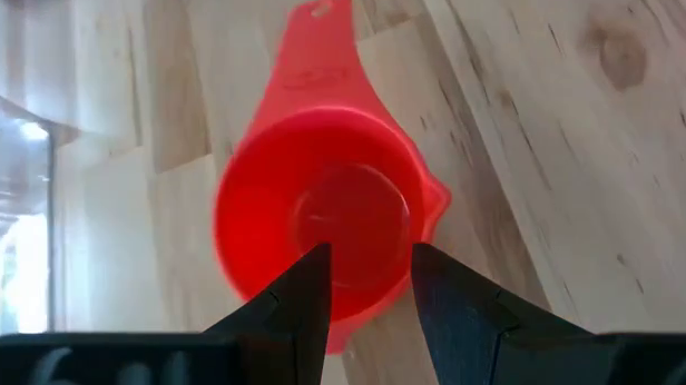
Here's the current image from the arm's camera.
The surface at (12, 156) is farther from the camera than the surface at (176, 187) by 4.0 cm.
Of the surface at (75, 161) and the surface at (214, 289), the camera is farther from the surface at (75, 161).
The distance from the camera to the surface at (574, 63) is 16.0 cm.
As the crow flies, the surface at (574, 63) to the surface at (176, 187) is 20.7 cm.
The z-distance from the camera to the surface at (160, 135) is 21.2 cm.
